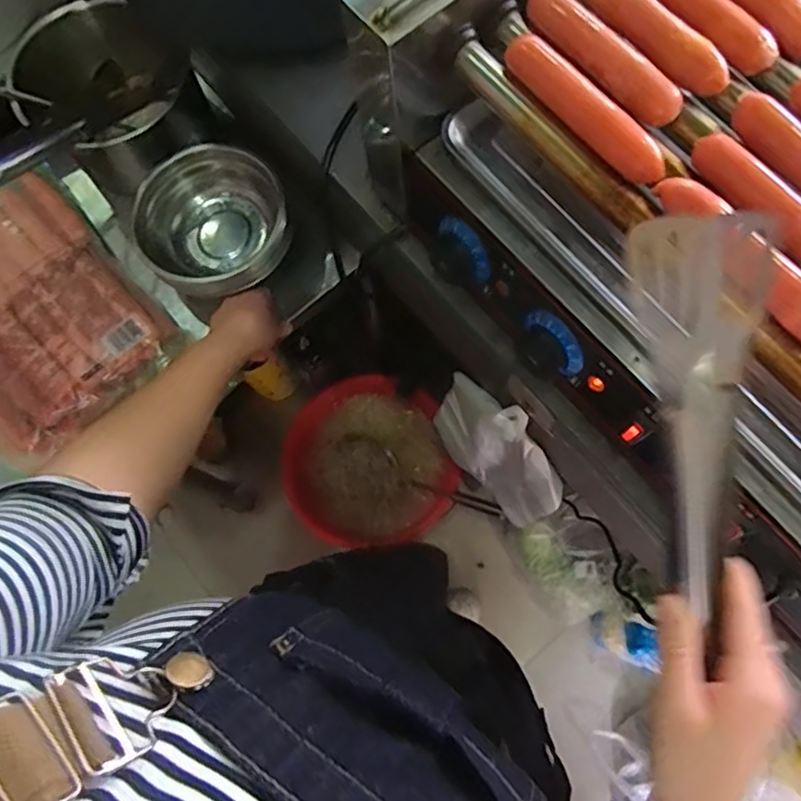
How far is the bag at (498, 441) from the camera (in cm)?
70.3
